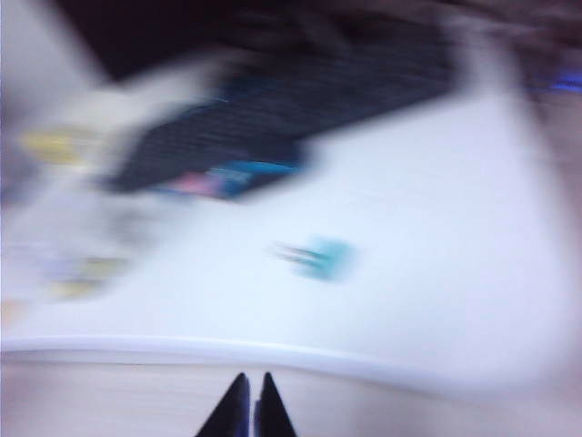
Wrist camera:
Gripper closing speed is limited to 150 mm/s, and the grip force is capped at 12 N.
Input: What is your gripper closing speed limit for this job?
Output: 150 mm/s
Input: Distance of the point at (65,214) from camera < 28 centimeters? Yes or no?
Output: no
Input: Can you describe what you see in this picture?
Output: A very blurry view of a white table with a small teal object near the middle, a dark keyboard-like object and other colourful items behind it, and dark gripper tips at the bottom edge.
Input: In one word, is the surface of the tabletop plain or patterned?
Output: Plain
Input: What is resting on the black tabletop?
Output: The tabletop is white, not black, and it holds a small teal object, a long dark object and some blurry clutter.
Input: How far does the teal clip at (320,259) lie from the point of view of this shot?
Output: approximately 26.4 centimeters
